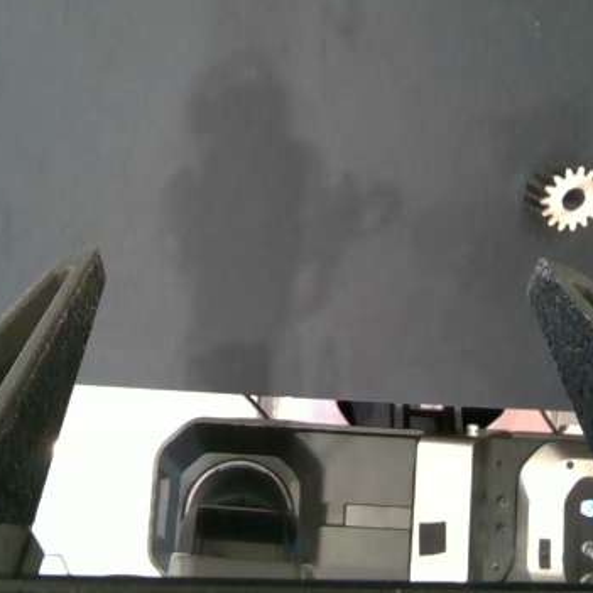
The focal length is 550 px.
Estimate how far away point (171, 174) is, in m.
0.365
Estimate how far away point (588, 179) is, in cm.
34.8
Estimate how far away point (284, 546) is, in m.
0.334
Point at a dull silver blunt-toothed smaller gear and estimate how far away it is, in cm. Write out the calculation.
Pixel: (566, 193)
Edges: (562, 170), (570, 230)
Size in pixels = √((570 - 562)² + (230 - 170)²) = 61 px
True size ≈ 4.0 cm
Distance from the camera = focal length × true size / size in pixels = 550 × 4.0 / 61 = 36.1 cm
